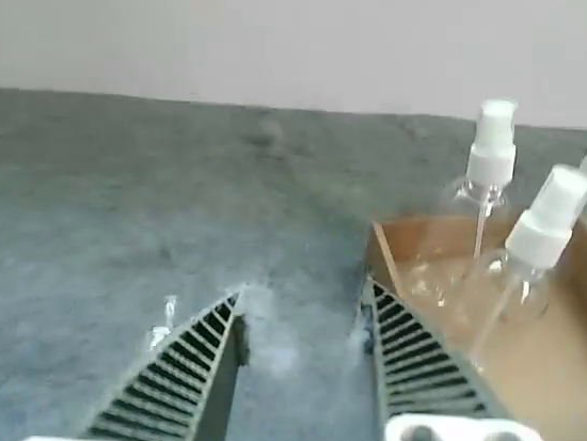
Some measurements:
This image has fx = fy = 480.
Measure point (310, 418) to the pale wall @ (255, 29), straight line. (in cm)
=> 32.9 cm.
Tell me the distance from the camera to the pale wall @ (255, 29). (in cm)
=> 43.5 cm.
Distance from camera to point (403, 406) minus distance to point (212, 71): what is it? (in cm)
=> -37.7 cm.
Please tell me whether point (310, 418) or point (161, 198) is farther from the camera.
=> Point (161, 198).
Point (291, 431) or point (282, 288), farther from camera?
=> Point (282, 288).
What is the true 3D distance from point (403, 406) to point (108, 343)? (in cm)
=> 25.5 cm.
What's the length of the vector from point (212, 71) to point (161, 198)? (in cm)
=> 14.8 cm.
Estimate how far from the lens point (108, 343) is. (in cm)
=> 29.6 cm.
